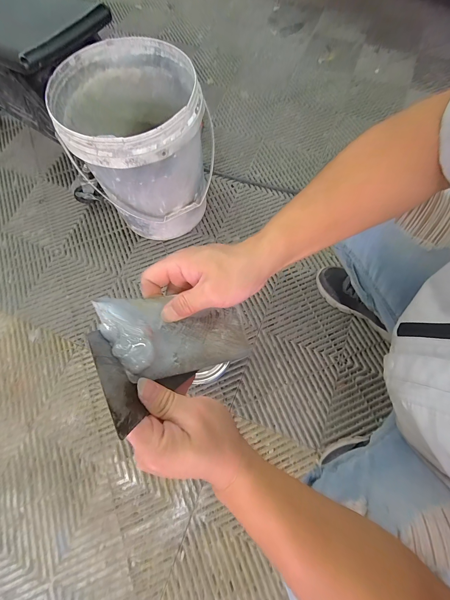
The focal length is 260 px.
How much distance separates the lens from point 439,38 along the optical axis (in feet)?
3.095

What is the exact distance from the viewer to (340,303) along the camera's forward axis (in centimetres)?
63.7

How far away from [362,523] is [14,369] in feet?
2.419

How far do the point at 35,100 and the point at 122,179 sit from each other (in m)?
0.342

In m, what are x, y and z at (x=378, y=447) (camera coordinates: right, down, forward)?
(0.194, 0.187, 0.330)

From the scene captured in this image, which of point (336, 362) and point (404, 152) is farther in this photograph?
point (336, 362)

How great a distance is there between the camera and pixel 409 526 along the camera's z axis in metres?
0.254

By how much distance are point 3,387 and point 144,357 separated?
2.063 ft

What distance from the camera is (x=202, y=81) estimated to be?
97.8 centimetres

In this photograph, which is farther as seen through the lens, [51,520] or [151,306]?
[51,520]

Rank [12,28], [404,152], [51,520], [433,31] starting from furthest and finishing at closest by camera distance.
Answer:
1. [433,31]
2. [12,28]
3. [51,520]
4. [404,152]

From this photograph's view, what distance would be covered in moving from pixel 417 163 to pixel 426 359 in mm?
180

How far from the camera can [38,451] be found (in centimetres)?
56.4

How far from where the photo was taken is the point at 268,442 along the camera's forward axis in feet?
1.865

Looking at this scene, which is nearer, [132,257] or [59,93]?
[59,93]

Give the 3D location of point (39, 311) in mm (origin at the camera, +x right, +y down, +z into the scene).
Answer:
(-479, 29, 674)

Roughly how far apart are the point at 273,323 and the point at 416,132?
470 millimetres

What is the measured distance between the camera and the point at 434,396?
0.223m

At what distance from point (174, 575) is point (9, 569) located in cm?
30.8

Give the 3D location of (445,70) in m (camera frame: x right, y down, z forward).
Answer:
(0.778, -0.808, 0.920)

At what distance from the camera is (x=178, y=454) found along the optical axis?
0.187m

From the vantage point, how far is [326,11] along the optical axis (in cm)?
109.7

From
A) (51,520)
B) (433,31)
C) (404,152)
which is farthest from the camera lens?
(433,31)
